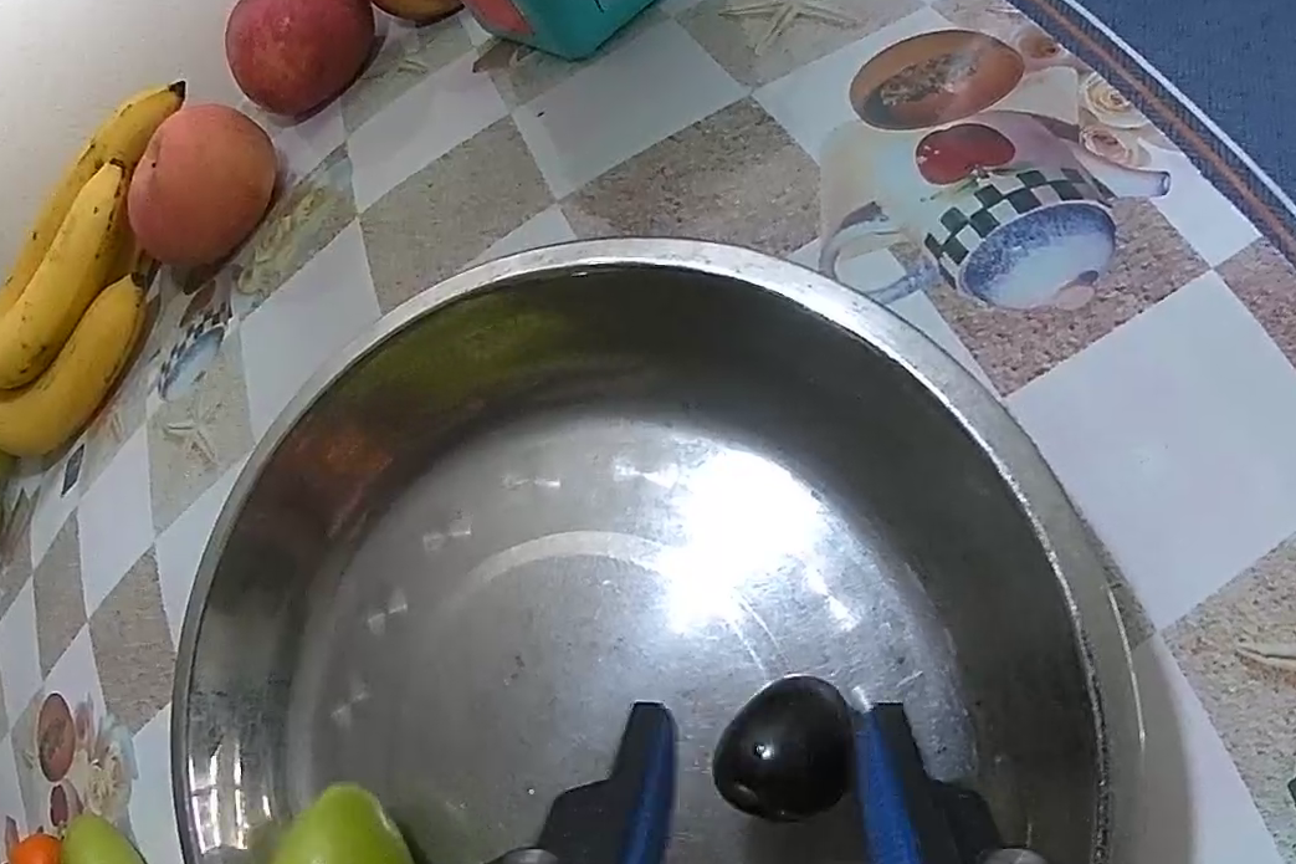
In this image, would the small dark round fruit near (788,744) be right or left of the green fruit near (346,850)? right
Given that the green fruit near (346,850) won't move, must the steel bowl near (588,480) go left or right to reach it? left
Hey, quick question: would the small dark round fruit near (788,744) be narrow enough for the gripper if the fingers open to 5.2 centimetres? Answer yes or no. yes
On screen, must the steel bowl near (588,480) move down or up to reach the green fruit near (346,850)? down
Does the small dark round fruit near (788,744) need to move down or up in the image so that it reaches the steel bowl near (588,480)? up
